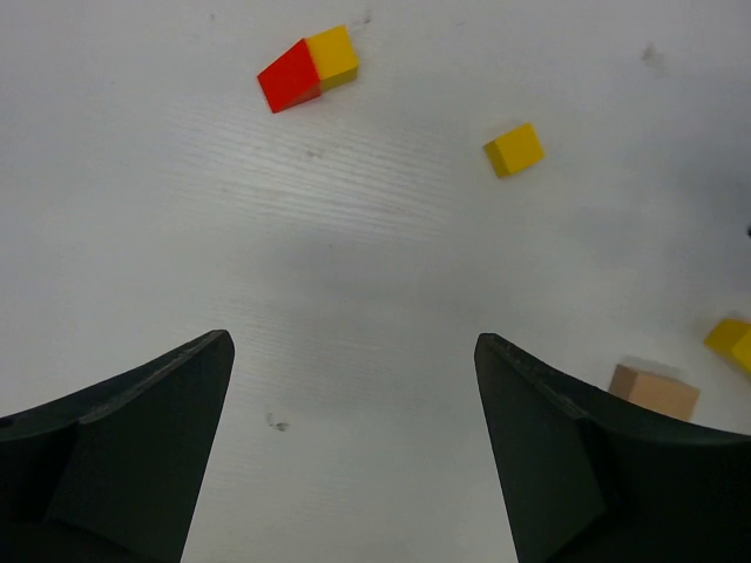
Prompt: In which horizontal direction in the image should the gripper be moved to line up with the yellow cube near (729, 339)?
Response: Right.

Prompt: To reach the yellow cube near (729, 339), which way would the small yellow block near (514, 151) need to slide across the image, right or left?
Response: Right.

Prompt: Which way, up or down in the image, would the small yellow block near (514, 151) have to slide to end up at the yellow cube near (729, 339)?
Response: Down.

